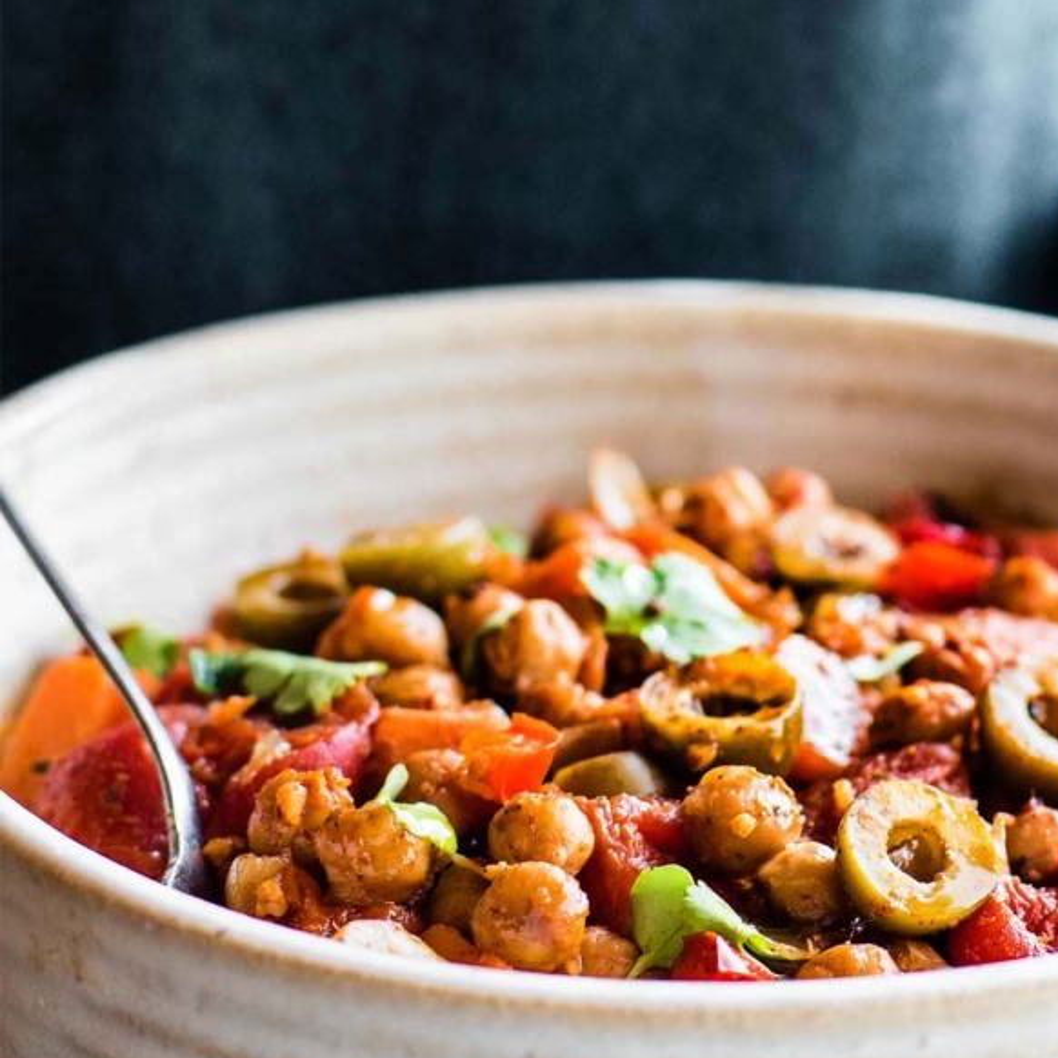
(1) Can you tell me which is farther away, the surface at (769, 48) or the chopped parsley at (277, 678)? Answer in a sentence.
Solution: The more distant is the surface at (769, 48).
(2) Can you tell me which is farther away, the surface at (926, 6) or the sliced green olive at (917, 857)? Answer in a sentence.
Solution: The more distant is the surface at (926, 6).
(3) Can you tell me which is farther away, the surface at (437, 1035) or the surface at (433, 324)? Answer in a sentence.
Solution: The more distant is the surface at (433, 324).
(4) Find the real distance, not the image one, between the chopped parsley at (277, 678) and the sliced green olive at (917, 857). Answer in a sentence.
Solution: I'd say 9.4 centimetres.
